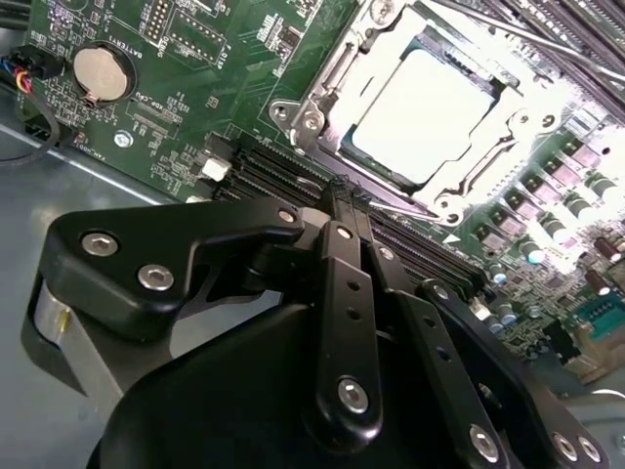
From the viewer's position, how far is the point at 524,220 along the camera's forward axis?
0.599ft

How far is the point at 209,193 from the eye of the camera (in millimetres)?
162

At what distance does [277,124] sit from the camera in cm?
16.0

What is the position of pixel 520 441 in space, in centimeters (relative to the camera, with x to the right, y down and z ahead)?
(4.4, 4.4, 8.1)

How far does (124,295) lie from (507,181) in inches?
6.42

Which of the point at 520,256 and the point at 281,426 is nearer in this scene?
the point at 281,426

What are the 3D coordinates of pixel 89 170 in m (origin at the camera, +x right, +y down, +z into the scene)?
(-0.097, -0.027, 0.168)

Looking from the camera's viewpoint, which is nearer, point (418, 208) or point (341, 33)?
point (341, 33)

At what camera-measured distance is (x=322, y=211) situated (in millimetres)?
148

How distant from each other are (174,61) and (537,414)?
16.0 cm

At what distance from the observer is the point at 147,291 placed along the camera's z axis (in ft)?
0.224

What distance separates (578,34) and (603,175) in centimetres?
6.5

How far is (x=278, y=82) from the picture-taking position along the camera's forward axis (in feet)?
0.498

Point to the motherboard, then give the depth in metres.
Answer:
(195, 59), 0.148 metres

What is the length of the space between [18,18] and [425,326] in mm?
187

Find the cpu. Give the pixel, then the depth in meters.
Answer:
[425,117], 0.150 meters

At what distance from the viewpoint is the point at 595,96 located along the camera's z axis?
0.489 feet

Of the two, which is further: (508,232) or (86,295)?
(508,232)

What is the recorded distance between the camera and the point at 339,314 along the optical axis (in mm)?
80
